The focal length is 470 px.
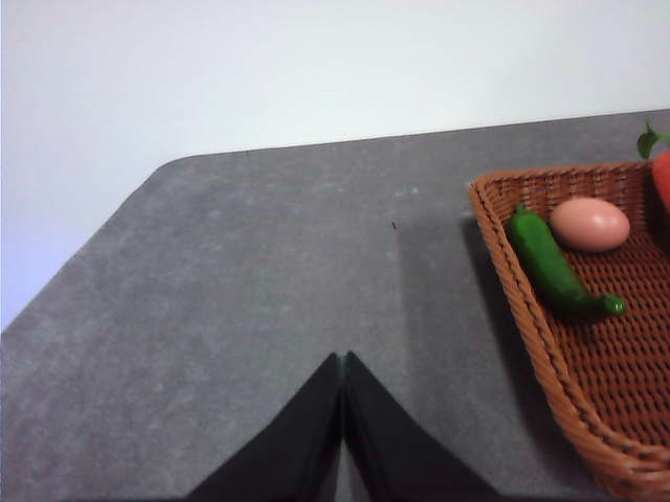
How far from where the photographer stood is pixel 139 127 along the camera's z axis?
0.736 meters

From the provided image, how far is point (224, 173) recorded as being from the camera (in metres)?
0.691

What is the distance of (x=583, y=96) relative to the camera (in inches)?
27.73

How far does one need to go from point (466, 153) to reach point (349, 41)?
0.743 feet

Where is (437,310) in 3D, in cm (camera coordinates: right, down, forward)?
(7.4, 4.6, 37.4)

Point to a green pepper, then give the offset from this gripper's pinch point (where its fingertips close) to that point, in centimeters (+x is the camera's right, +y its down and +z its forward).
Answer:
(554, 270), offset (15.0, -1.6, 21.7)

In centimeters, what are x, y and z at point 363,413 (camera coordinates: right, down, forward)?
(0.4, 3.0, 8.9)

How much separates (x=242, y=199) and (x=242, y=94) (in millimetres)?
199

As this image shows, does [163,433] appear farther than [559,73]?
No

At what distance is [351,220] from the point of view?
1.699 feet

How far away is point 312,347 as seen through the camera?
35.3 cm

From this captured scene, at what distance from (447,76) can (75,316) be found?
1.846 ft

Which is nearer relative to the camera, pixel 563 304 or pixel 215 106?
pixel 563 304

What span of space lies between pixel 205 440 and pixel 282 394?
0.054 meters

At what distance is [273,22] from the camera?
65.7 centimetres

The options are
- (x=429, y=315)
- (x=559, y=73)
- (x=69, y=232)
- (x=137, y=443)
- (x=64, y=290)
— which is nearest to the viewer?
(x=137, y=443)

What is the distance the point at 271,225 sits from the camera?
529 millimetres

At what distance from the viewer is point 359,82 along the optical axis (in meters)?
0.694

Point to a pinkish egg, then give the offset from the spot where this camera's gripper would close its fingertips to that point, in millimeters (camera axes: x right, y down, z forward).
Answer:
(589, 224), offset (192, -51, 251)
